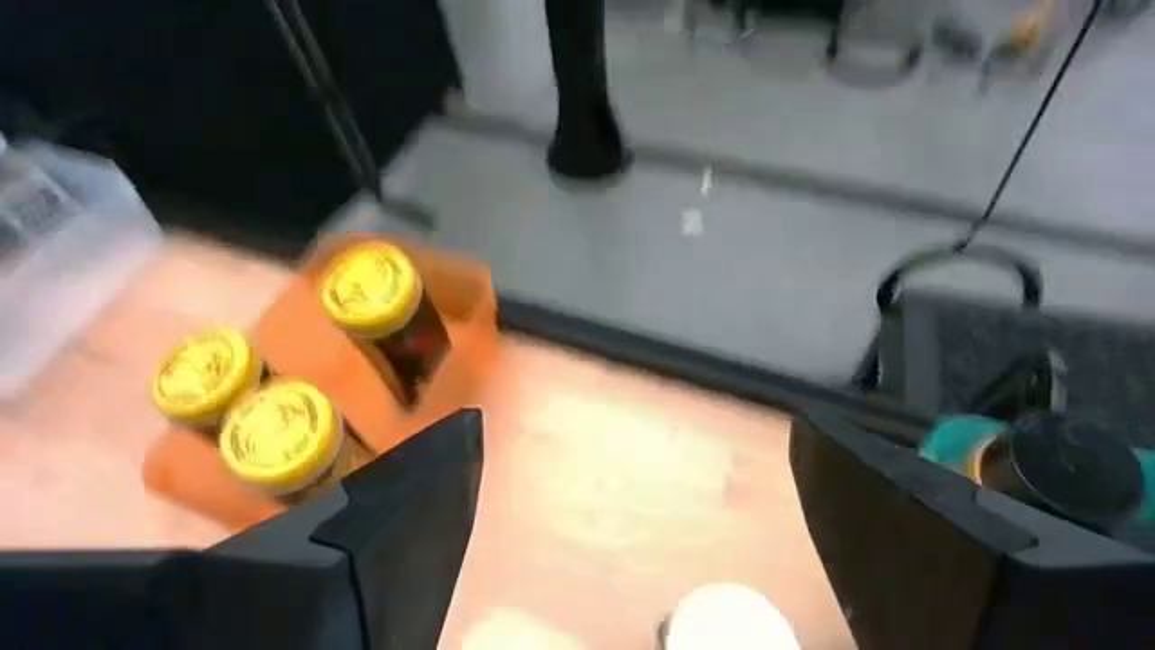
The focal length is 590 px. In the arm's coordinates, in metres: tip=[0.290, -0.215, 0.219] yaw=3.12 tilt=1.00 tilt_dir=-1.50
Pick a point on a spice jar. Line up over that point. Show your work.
Spice jar: at (379, 307)
Where the gripper would land: (661, 633)
Error right in the image: about -0.126 m
Error up in the image: about 0.127 m
Image right, in the arm's axes = (cos(yaw), sin(yaw)) = (cos(3.12), sin(3.12)) = (-1.000, 0.022)
Image up, in the arm's axes = (-sin(yaw), cos(yaw)) = (-0.022, -1.000)
Move = error right * image right + error up * image up = -0.126 * (-1.000, 0.022) + 0.127 * (-0.022, -1.000) = (0.123, -0.130) m
Target = tip + move = (0.290, -0.215) + (0.123, -0.130) = (0.413, -0.345) m
Length of the move = sqrt(0.123^2 + (-0.130)^2) = 0.179 m
Lined up already (within 0.02 m)? 0.179 >= 0.02, so no
